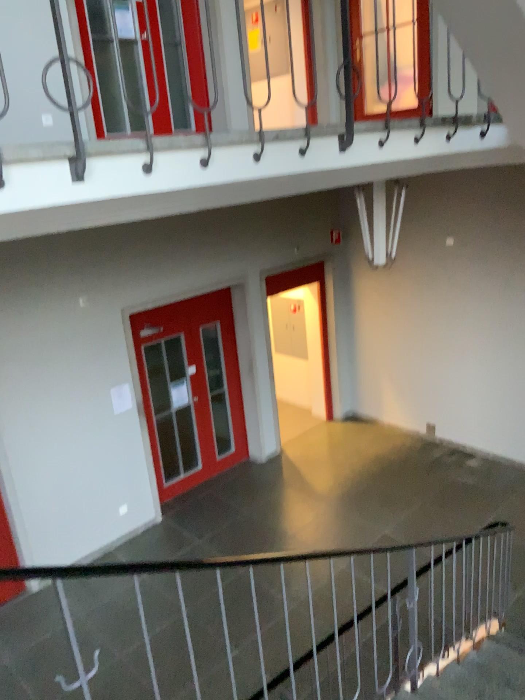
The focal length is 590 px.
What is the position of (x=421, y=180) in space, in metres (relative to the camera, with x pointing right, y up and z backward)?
(1.25, 1.27, -4.60)

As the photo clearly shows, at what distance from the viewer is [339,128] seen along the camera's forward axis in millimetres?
2947

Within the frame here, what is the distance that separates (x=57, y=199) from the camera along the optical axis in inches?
83.4

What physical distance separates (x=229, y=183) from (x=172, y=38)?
604 mm

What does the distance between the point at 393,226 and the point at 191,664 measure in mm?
3528

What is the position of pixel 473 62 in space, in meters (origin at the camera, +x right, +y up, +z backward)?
(0.91, 1.20, -2.51)

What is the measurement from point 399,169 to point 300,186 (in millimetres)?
776

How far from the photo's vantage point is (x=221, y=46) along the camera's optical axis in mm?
2363

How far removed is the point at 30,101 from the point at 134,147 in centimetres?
44

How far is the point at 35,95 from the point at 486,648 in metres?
4.14

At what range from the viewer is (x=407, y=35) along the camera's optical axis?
10.1 ft

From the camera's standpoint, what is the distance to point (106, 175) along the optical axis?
223 centimetres

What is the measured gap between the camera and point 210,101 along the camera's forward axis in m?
2.41

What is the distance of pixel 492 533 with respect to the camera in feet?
13.3

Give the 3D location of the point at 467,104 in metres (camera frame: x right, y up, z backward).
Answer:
(1.23, 1.42, -3.50)

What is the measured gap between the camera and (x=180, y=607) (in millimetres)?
2035

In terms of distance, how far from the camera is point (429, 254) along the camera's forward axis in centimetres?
489
